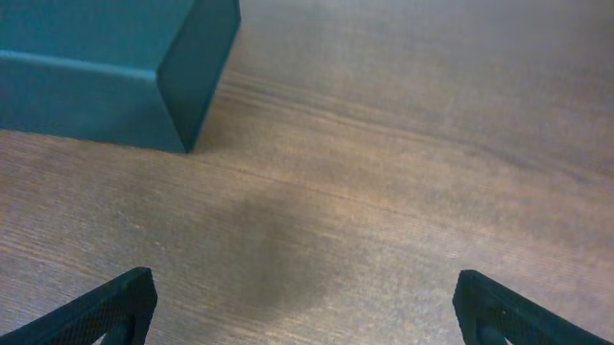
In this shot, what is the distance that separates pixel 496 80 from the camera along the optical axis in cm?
31.8

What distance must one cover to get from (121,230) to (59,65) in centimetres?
11.1

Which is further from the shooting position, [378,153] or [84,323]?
[378,153]

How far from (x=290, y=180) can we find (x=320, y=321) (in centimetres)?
10.2

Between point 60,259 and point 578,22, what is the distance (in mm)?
584

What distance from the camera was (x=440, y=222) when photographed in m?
0.231

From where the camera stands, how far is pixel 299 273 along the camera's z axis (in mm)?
207

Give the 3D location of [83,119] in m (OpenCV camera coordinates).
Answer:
(-0.163, -0.039, 0.228)

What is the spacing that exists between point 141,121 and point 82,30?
0.065 m

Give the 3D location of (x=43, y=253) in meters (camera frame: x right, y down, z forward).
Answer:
(-0.174, 0.055, 0.206)

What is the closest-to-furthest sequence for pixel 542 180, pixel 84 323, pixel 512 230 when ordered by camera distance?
pixel 84 323 → pixel 512 230 → pixel 542 180

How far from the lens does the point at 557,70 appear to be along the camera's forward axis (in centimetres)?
33.1

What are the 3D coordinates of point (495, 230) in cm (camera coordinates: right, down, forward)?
(14.2, 4.4, 23.0)

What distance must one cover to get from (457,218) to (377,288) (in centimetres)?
8.4

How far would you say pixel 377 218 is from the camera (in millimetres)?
230

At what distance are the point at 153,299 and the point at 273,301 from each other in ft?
0.371

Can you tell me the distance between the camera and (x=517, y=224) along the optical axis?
0.765 feet

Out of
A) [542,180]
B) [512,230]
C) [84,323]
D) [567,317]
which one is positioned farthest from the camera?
[542,180]

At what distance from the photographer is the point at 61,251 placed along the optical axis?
20.7 cm

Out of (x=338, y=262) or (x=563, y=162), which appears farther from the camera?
(x=563, y=162)

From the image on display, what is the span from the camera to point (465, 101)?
299mm

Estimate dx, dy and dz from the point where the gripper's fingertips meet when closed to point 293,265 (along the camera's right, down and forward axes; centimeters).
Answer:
(-0.7, 2.9, 11.5)

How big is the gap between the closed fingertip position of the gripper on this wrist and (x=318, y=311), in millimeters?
114

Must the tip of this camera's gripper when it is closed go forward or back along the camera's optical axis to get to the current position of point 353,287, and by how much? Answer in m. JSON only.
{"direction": "forward", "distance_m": 0.109}

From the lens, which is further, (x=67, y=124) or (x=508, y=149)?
(x=508, y=149)

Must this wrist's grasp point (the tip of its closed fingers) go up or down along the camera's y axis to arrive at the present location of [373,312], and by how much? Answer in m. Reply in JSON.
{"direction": "down", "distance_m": 0.055}

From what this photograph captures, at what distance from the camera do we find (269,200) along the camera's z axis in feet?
0.767
